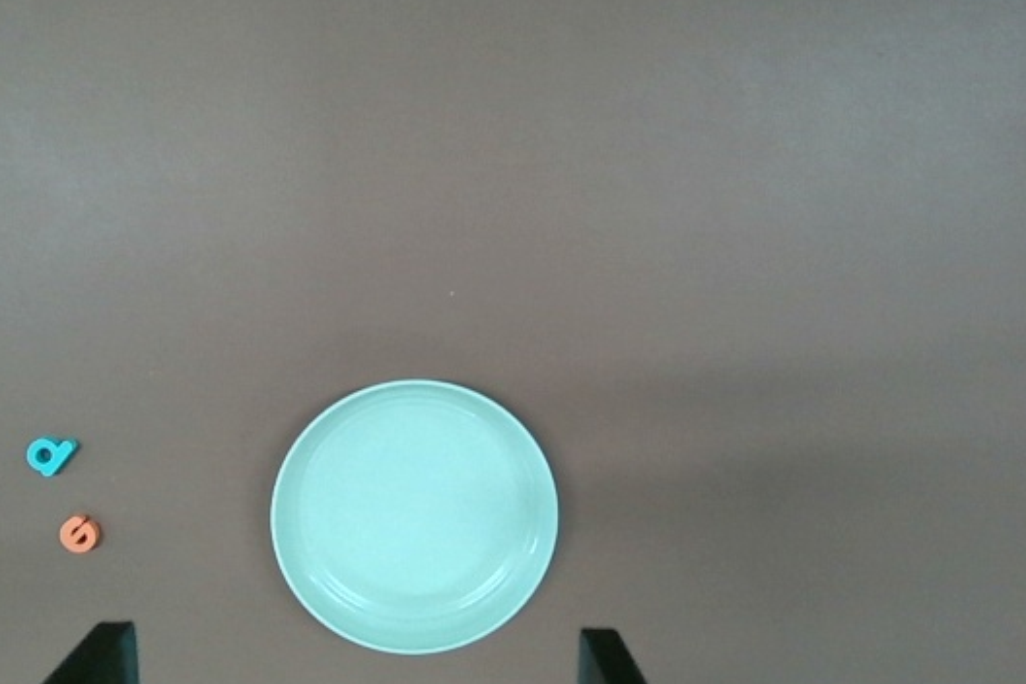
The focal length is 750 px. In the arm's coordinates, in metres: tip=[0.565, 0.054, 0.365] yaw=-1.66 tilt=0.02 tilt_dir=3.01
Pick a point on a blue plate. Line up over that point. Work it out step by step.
Blue plate: pixel (416, 494)
Going straight down, the gripper lands at: (394, 389)
Gap right in the image ~ 0.014 m
Gap up in the image ~ -0.078 m
Image right, in the arm's axes = (cos(yaw), sin(yaw)) = (cos(-1.66), sin(-1.66)) = (-0.089, -0.996)
Image up, in the arm's axes = (-sin(yaw), cos(yaw)) = (0.996, -0.089)
Move = gap right * image right + gap up * image up = 0.014 * (-0.089, -0.996) + (-0.078) * (0.996, -0.089) = (-0.079, -0.007) m
Target = tip + move = (0.565, 0.054) + (-0.079, -0.007) = (0.486, 0.047) m
Distance to move = sqrt((-0.079)**2 + (-0.007)**2) = 0.079 m
Lined up to begin with (within 0.02 m)? 0.079 >= 0.02, so no
